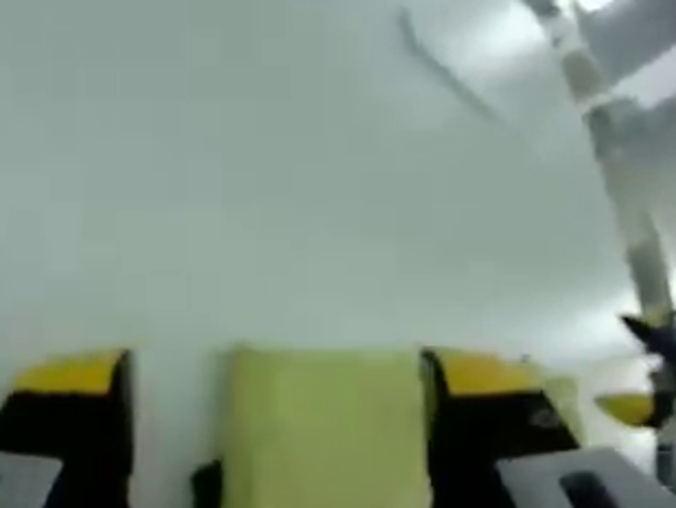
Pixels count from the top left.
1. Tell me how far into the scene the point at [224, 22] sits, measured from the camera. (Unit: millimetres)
211 mm
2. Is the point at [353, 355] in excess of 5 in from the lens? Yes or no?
yes
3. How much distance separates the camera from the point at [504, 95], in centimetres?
51.6 cm
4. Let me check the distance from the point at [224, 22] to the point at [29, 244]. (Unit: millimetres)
152 mm
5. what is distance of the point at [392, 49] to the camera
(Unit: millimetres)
339 mm
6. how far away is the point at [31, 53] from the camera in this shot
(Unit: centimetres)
13.2 cm
